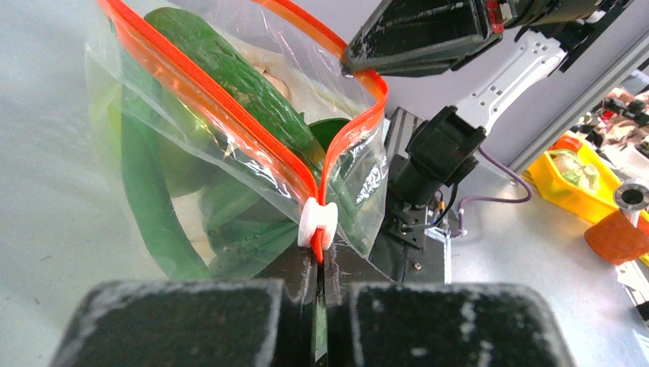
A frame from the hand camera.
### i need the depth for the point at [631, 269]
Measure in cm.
From where the picture was taken, the point at [631, 269] is about 65.5 cm away.

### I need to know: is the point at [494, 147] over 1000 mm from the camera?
No.

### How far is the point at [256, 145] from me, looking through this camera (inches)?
The range from the camera to the point at [256, 145] is 4.5 in.

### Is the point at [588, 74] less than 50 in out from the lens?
Yes.

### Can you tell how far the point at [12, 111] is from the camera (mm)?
Along the camera's viewing axis, the point at [12, 111] is 355 mm out.

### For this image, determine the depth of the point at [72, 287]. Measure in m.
The distance between the lens and the point at [72, 287] is 0.263 m.

